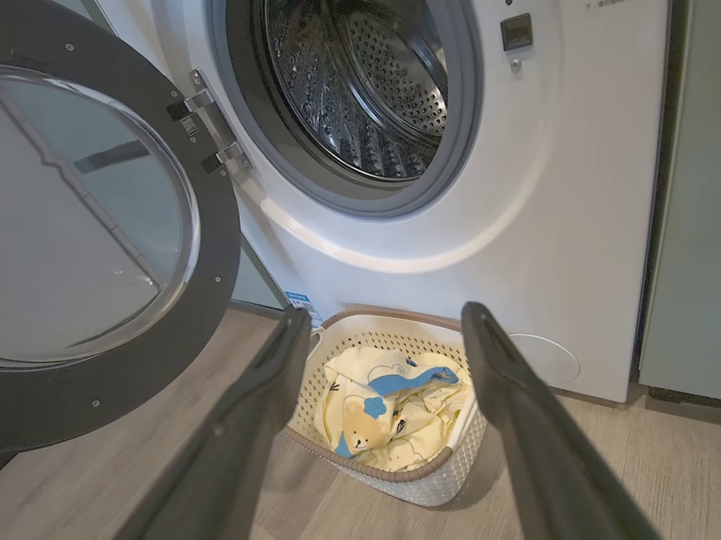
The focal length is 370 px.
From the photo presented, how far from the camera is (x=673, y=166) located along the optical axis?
0.813 feet

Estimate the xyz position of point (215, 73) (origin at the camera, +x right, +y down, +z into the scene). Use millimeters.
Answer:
(-178, -243, 459)

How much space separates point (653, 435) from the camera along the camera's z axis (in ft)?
1.412

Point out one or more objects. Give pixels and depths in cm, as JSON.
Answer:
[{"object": "basket", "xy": [426, 479], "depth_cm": 36.6}]

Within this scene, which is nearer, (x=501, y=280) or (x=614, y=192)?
(x=614, y=192)

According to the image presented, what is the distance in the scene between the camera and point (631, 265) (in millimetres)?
317

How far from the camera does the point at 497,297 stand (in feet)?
1.429

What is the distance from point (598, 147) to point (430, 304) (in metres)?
0.304

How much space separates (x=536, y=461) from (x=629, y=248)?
323mm

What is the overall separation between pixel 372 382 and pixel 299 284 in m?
0.284

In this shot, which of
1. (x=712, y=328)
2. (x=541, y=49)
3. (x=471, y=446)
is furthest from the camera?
(x=471, y=446)

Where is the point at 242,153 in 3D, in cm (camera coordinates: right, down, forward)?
(-16.8, -16.7, 53.5)

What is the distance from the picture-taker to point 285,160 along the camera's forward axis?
1.643 feet

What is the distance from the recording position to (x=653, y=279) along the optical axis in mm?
315

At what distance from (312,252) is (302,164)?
0.140m

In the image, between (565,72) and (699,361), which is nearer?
(565,72)

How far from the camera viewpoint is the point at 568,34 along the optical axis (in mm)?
230

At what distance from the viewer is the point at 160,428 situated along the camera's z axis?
80.1 cm
